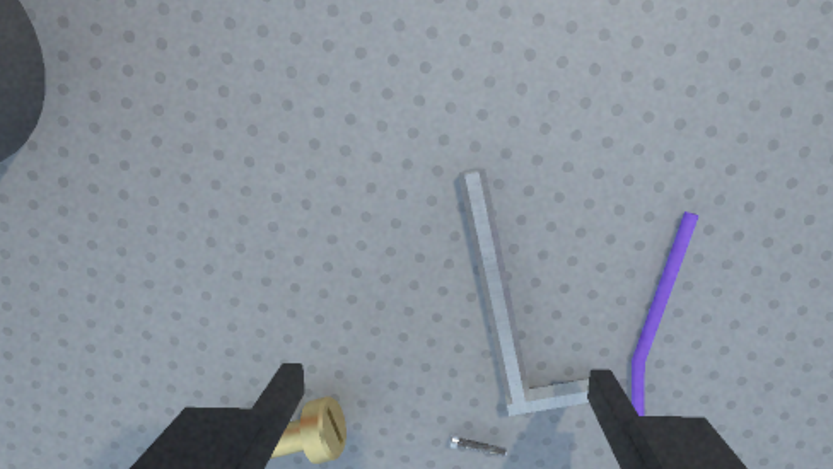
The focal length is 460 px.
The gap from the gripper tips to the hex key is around 2.7 cm.
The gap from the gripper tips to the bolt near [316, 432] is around 4.3 cm.
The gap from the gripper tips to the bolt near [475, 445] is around 4.0 cm.
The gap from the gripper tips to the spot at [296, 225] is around 6.4 cm.
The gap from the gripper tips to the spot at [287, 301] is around 5.7 cm.
